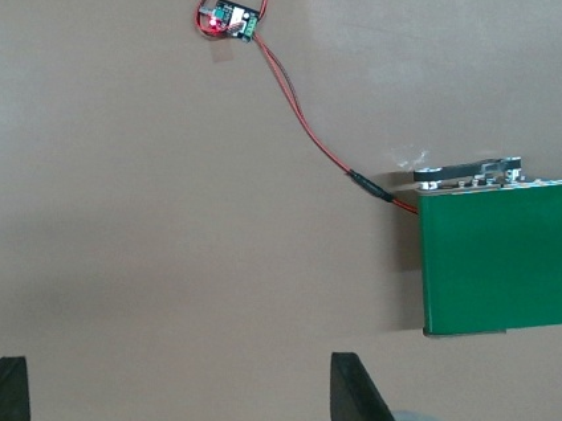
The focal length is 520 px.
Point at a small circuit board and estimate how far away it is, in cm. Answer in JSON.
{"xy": [235, 20], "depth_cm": 56.5}
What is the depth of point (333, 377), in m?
0.150
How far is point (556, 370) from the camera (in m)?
0.608
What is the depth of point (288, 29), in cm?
57.5
